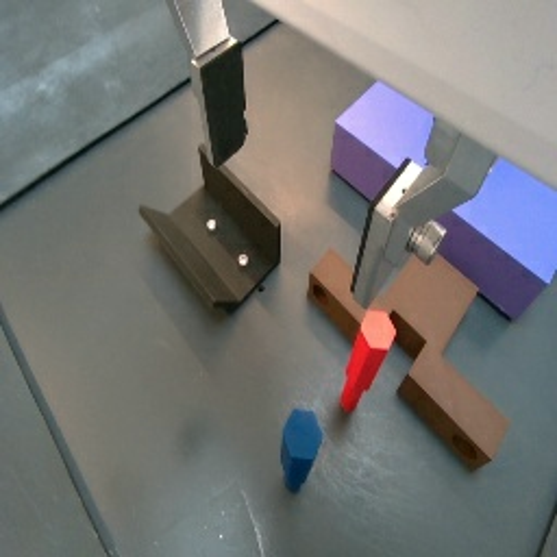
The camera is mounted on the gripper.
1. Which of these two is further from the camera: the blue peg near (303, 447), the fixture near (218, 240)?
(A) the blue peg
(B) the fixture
B
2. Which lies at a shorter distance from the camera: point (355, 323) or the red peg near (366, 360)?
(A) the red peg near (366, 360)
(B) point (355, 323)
A
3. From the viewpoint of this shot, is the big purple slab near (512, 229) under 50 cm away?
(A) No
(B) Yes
B
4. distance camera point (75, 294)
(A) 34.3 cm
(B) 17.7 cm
A
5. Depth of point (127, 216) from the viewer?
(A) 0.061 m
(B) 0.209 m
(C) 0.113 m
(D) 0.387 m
D
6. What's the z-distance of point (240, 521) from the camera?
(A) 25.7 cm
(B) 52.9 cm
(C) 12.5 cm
A
